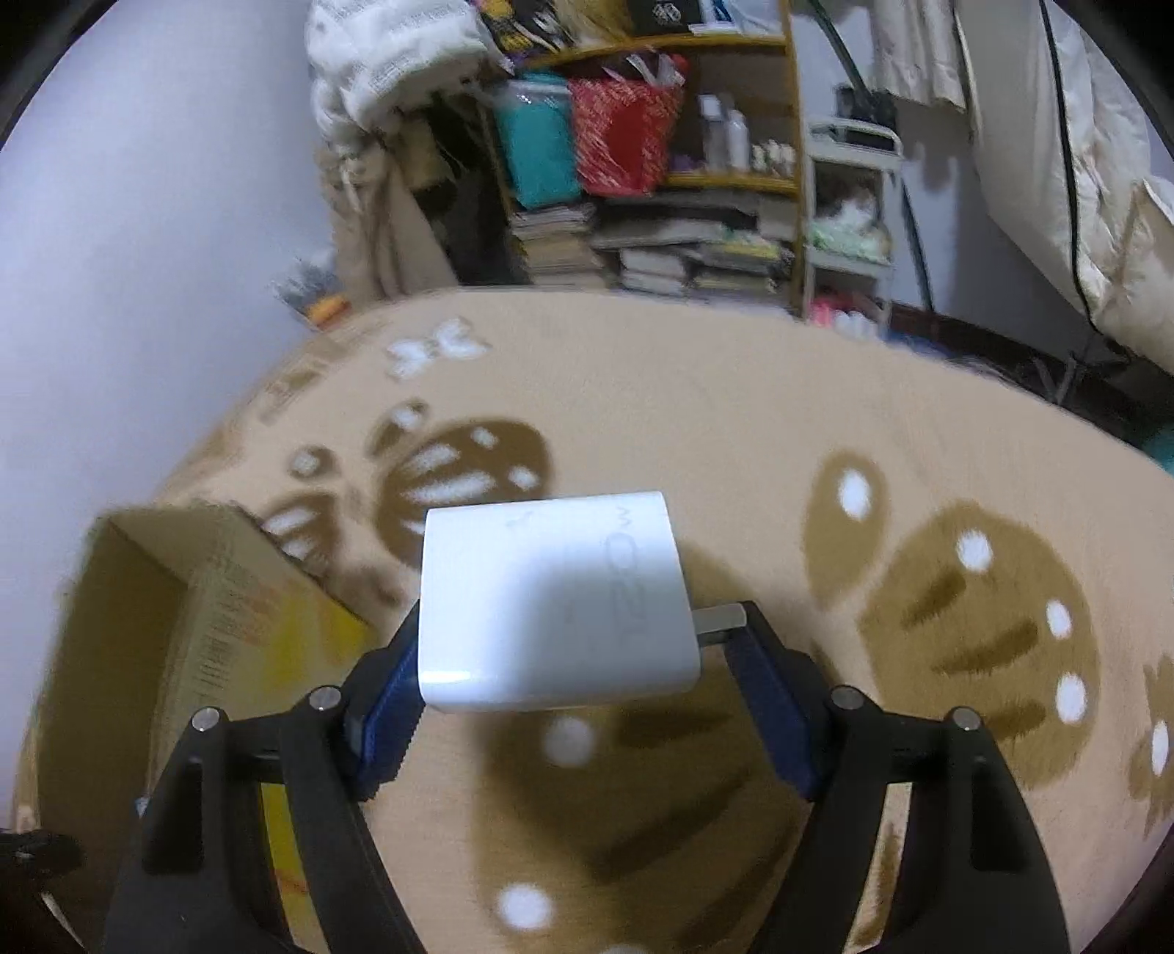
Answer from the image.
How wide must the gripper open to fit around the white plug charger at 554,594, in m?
approximately 0.06 metres

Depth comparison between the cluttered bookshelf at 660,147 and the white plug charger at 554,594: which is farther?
the cluttered bookshelf

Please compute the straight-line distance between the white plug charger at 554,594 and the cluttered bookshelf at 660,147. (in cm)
approximately 89 centimetres

